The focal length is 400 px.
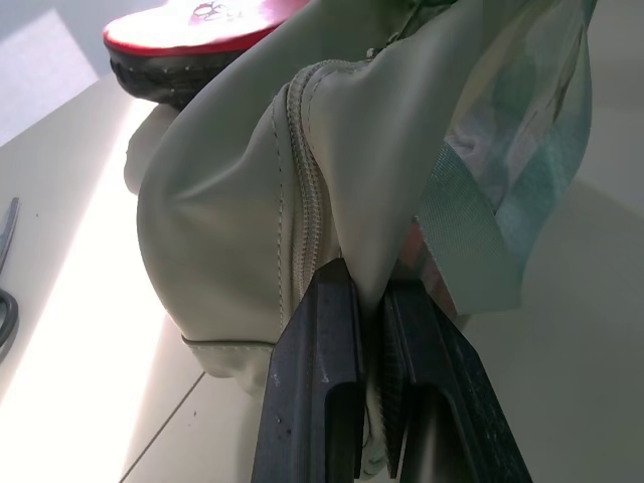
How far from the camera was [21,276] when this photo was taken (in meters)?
0.277

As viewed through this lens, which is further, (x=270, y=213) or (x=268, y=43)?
(x=268, y=43)

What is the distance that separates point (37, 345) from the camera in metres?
0.239

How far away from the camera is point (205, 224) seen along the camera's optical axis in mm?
114

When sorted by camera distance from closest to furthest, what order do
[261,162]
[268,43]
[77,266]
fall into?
[261,162], [268,43], [77,266]

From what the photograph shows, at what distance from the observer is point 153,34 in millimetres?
337

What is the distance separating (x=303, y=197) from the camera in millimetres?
101

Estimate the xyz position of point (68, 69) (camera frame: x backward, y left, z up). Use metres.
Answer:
(-0.600, 0.390, 0.265)

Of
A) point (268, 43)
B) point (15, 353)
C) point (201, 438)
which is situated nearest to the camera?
point (268, 43)

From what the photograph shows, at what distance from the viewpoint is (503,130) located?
163 millimetres

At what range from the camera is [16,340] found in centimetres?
24.4

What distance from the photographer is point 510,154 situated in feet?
0.543

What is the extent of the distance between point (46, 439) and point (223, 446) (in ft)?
0.320

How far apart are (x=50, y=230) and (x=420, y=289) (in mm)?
323

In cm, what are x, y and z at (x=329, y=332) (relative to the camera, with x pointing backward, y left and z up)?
(-6.7, -0.1, -1.5)

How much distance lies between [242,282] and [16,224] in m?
0.295

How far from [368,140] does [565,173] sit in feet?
0.441

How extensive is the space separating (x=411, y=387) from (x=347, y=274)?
1.10 inches

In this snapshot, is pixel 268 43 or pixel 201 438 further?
pixel 201 438

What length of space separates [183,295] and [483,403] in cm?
9.6

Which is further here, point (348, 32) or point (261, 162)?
point (348, 32)

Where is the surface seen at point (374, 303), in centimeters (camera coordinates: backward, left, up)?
(-8.0, -1.0, -1.2)

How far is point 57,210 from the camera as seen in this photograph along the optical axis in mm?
317
